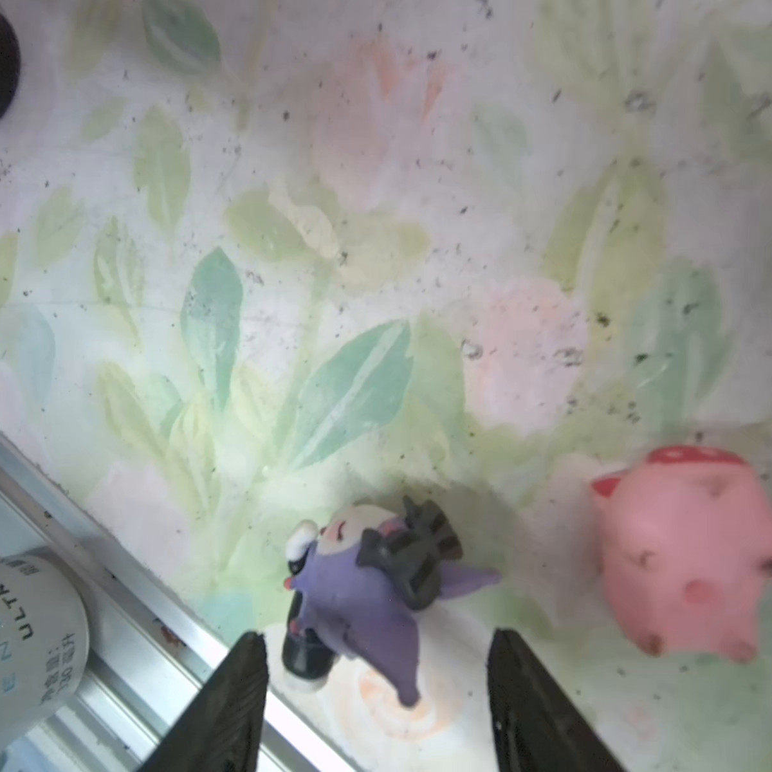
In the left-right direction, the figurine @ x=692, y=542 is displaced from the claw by 6.4 cm to the right.
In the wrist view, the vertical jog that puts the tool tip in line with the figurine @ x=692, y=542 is 2.6 cm up.
